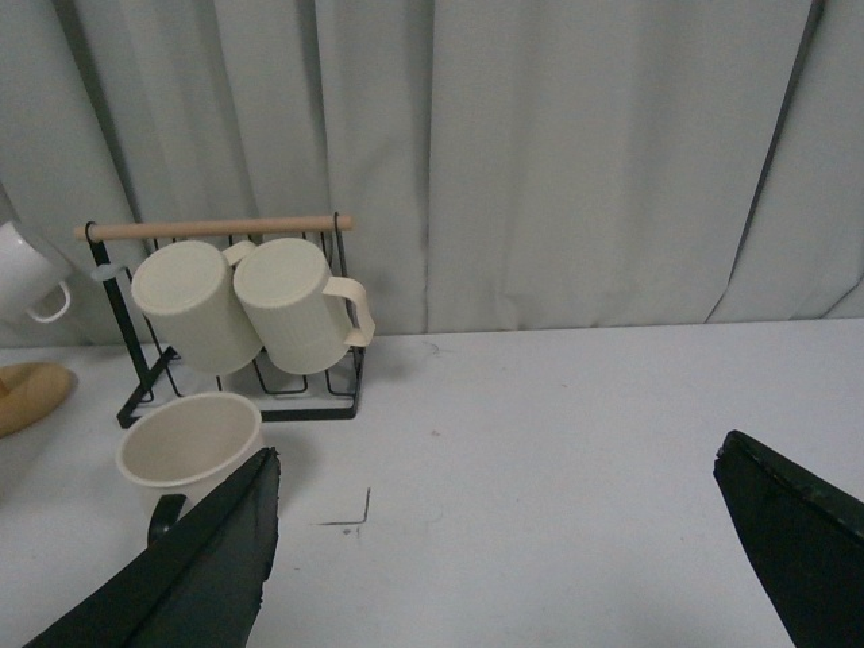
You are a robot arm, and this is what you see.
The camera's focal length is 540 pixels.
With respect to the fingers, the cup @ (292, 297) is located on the left.
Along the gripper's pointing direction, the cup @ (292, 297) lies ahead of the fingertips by 289 millimeters.
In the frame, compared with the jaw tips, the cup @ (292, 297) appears higher.
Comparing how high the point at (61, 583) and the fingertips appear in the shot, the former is lower.
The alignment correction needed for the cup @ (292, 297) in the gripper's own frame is 115 millimeters left and 113 millimeters down.
